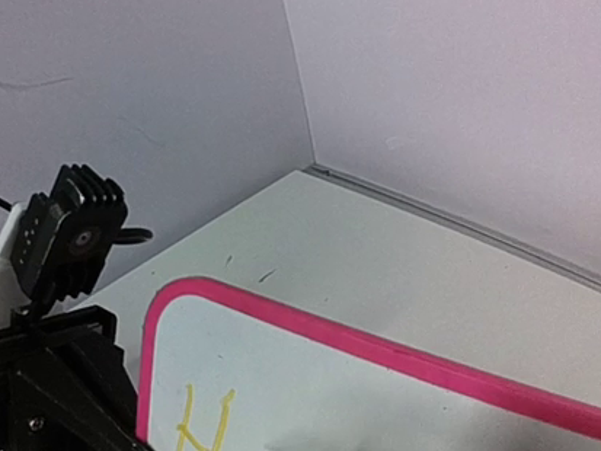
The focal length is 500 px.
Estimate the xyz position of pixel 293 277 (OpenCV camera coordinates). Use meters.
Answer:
(-0.008, 0.057, 0.552)

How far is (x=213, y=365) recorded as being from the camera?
0.151 metres

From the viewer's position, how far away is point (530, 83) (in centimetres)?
45.8

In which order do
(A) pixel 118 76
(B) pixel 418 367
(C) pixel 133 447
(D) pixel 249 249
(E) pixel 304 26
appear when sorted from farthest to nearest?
(E) pixel 304 26 > (D) pixel 249 249 > (A) pixel 118 76 > (C) pixel 133 447 > (B) pixel 418 367

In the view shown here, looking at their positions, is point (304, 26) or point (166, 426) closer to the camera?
point (166, 426)

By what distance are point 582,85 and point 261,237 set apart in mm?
410

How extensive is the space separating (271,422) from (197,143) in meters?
0.548

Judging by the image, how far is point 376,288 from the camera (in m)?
0.515

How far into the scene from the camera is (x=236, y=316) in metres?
0.146

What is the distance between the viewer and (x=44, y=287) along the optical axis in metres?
0.177

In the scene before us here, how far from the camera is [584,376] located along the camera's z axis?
1.236ft

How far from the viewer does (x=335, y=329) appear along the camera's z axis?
0.425 feet

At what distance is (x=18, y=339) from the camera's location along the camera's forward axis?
0.186 m

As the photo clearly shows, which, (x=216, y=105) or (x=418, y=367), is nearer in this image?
(x=418, y=367)

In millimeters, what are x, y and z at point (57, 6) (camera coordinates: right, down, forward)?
(-257, -243, 465)

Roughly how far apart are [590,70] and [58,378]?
47.6cm

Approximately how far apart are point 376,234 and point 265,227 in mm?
143

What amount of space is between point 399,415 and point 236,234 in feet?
1.748

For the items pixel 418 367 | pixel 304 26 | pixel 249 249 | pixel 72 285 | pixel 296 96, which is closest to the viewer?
pixel 418 367

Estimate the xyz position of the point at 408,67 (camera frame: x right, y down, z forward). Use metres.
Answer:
(0.131, -0.187, 0.570)

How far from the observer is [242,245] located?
618mm

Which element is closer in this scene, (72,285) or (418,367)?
(418,367)

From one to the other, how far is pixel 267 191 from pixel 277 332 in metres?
0.581
